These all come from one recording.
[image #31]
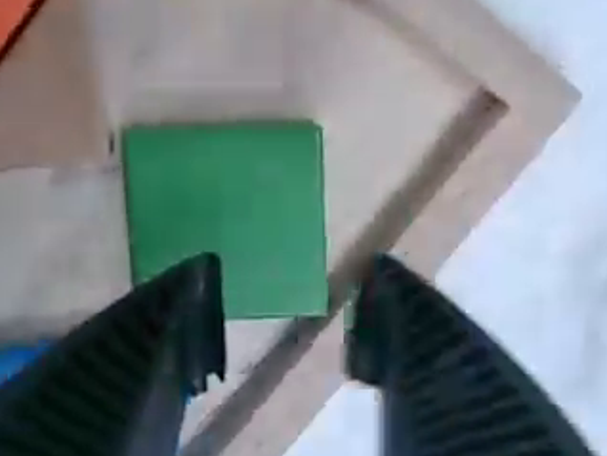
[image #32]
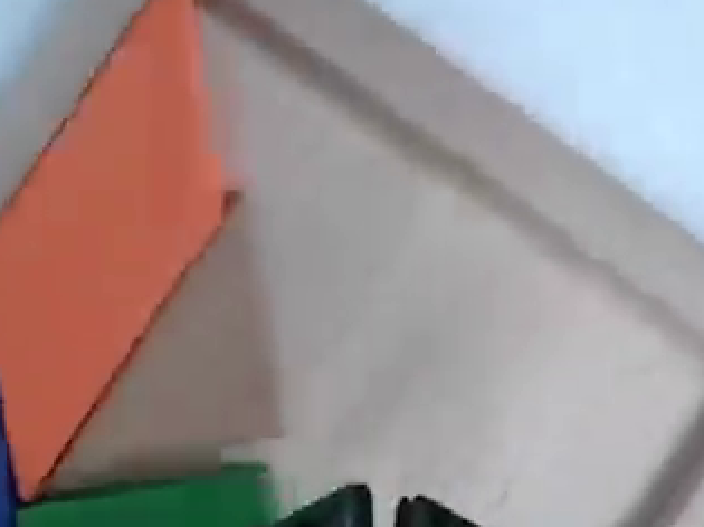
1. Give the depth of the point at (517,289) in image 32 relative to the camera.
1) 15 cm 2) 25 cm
1)
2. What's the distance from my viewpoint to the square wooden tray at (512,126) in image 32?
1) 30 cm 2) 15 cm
2)
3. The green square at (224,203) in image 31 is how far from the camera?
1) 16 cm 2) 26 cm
1)
